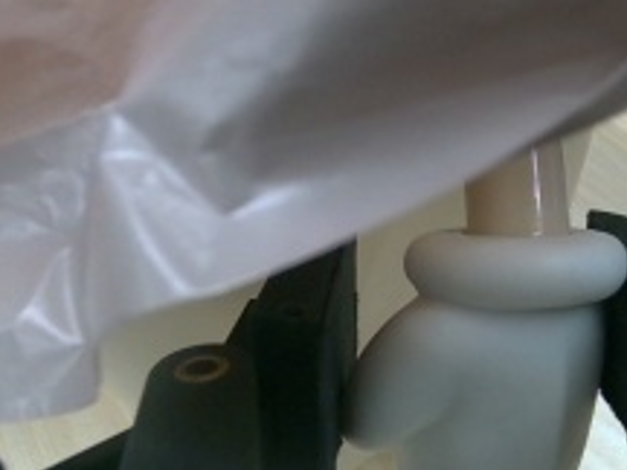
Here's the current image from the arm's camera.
How far away from the viewer does point x=402, y=422 sit?

9 cm

Give a pixel on a beige stem, and its distance along the optical axis in cm.

x=521, y=192, 9 cm

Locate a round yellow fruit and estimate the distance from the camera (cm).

can't see any round yellow fruit

What depth would a depth sensor at the camera report for the white mitten-shaped knob at x=486, y=430?

8 cm

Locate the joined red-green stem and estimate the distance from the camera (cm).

not in view

